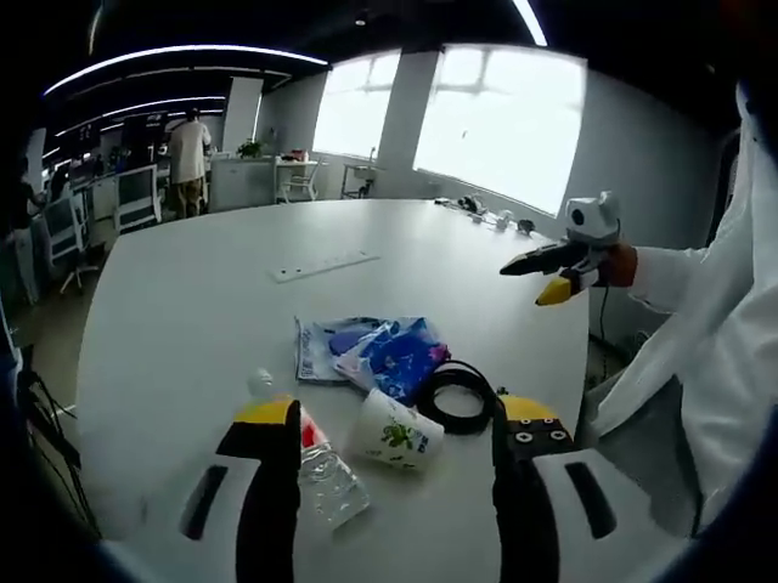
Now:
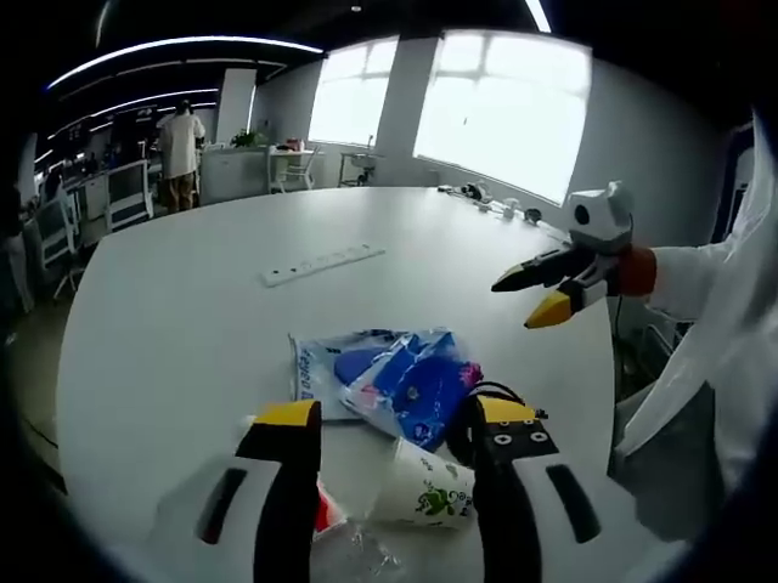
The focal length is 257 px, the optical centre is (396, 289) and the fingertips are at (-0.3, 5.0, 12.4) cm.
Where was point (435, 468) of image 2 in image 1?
[399, 409]
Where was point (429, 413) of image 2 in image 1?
[402, 377]
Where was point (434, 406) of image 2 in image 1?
[406, 372]
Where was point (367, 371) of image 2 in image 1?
[355, 346]
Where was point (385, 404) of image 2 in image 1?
[366, 368]
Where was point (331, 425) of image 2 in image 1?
[324, 386]
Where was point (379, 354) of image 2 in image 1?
[366, 335]
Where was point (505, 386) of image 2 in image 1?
[471, 366]
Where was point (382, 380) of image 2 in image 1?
[366, 353]
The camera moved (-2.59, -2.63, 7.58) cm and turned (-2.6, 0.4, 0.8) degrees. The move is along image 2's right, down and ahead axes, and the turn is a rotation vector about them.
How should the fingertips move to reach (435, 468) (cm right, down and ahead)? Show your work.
In image 1: (399, 409)
Lens distortion: too large to triangulate
Depth ≈ 15.0 cm
Right of the camera ≈ 2.8 cm
Down from the camera ≈ 12.8 cm
From the fingertips = (right, down, depth) − fingertips = (2.8, 12.8, 15.0) − (-0.3, 5.0, 12.4) = (3.1, 7.8, 2.6) cm
Between the fingers? no
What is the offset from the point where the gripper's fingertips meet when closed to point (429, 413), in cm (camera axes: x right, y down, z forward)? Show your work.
In image 1: (402, 377)
Lens distortion: too large to triangulate
Depth ≈ 22.5 cm
Right of the camera ≈ 3.2 cm
Down from the camera ≈ 11.9 cm
From the fingertips = (right, down, depth) − fingertips = (3.2, 11.9, 22.5) − (-0.3, 5.0, 12.4) = (3.5, 6.9, 10.1) cm
Between the fingers? no
